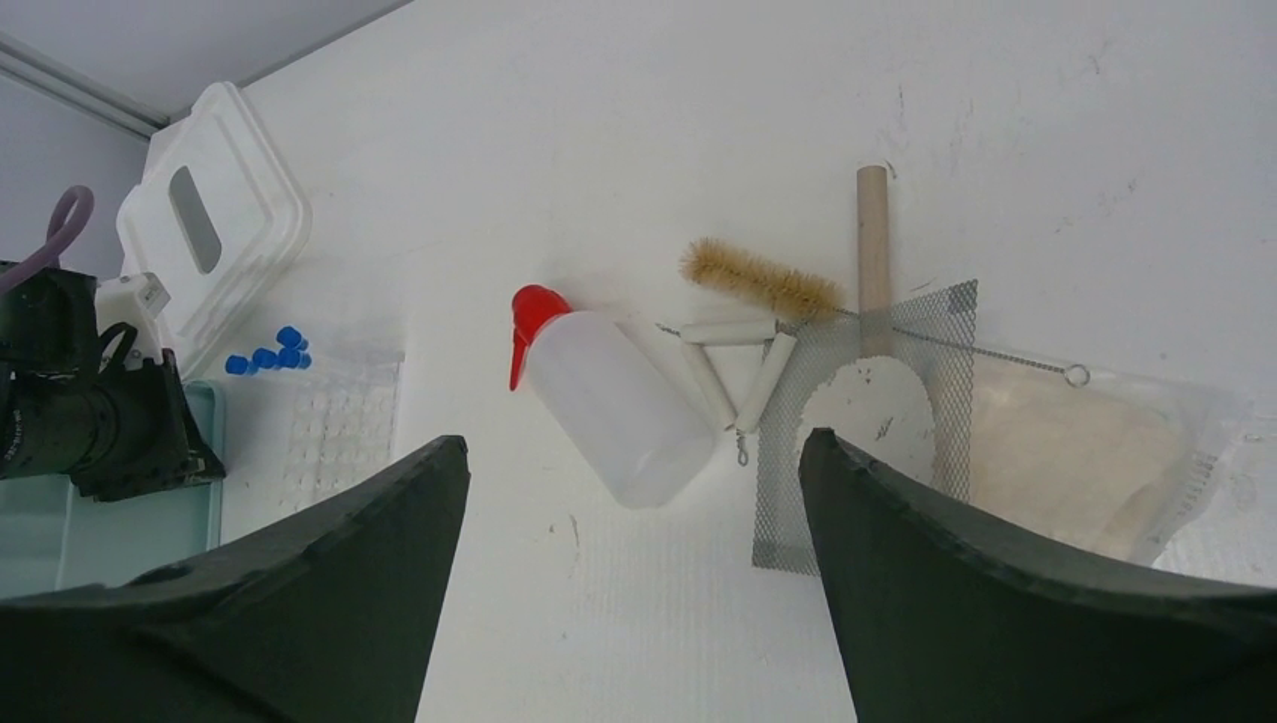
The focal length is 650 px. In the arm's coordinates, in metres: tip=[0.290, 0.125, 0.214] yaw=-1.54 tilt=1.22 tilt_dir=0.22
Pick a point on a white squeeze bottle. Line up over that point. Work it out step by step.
White squeeze bottle: at (640, 436)
Where the gripper would land: (828, 507)
Error right in the image: about -0.075 m
Error up in the image: about 0.034 m
Image right, in the arm's axes = (cos(yaw), sin(yaw)) = (cos(-1.54), sin(-1.54)) = (0.031, -1.000)
Image up, in the arm's axes = (-sin(yaw), cos(yaw)) = (1.000, 0.031)
Move = error right * image right + error up * image up = -0.075 * (0.031, -1.000) + 0.034 * (1.000, 0.031) = (0.032, 0.076) m
Goal = tip + move = (0.290, 0.125) + (0.032, 0.076) = (0.322, 0.201) m
Distance to move = sqrt(0.032^2 + 0.076^2) = 0.082 m
Lined up to begin with (within 0.02 m)? 0.082 >= 0.02, so no
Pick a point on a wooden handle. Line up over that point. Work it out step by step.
Wooden handle: at (871, 176)
Where the gripper would land: (828, 507)
Error right in the image: about 0.042 m
Error up in the image: about 0.152 m
Image right, in the arm's axes = (cos(yaw), sin(yaw)) = (cos(-1.54), sin(-1.54)) = (0.031, -1.000)
Image up, in the arm's axes = (-sin(yaw), cos(yaw)) = (1.000, 0.031)
Move = error right * image right + error up * image up = 0.042 * (0.031, -1.000) + 0.152 * (1.000, 0.031) = (0.153, -0.037) m
Goal = tip + move = (0.290, 0.125) + (0.153, -0.037) = (0.443, 0.088) m
Distance to move = sqrt(0.153^2 + (-0.037)^2) = 0.157 m
Lined up to begin with (within 0.02 m)? 0.157 >= 0.02, so no
